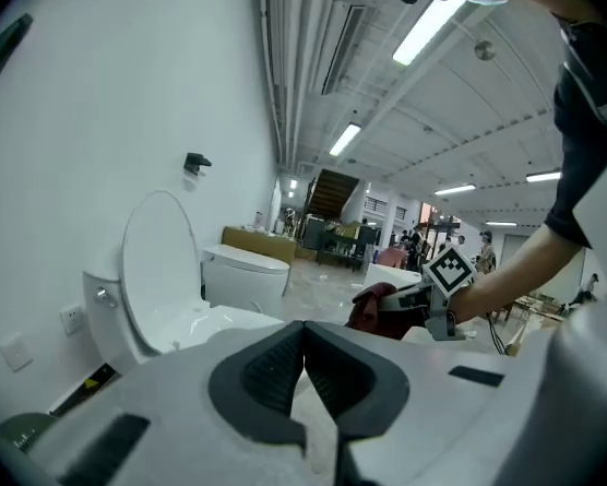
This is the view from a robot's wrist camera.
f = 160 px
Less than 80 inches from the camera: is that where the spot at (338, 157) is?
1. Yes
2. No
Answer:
2
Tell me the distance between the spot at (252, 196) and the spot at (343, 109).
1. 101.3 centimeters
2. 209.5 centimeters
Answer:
2
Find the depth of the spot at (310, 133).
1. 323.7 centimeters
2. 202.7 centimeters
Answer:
1
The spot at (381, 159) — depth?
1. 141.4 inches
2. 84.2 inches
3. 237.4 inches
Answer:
1
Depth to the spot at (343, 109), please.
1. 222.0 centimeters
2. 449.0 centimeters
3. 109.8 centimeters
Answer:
1
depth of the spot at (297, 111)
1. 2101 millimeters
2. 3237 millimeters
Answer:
1
